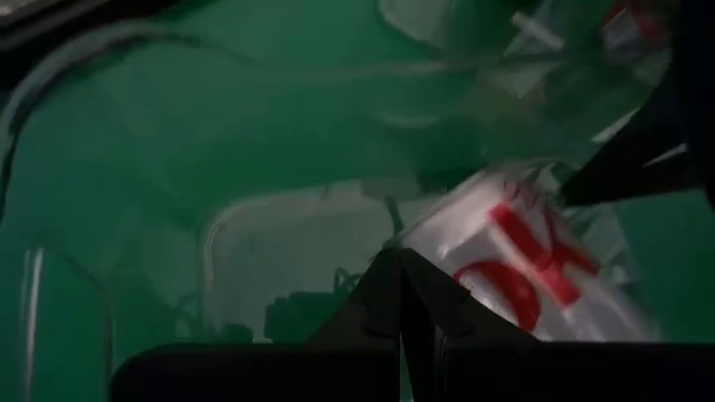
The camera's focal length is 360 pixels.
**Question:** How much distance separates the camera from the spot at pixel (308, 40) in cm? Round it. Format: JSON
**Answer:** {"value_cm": 20}

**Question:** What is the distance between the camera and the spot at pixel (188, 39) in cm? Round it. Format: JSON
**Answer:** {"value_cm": 19}

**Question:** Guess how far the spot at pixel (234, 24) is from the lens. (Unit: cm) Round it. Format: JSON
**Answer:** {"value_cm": 20}

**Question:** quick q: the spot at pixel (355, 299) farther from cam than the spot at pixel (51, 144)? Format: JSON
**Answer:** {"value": false}

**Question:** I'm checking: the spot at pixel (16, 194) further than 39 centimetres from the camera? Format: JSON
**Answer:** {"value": false}

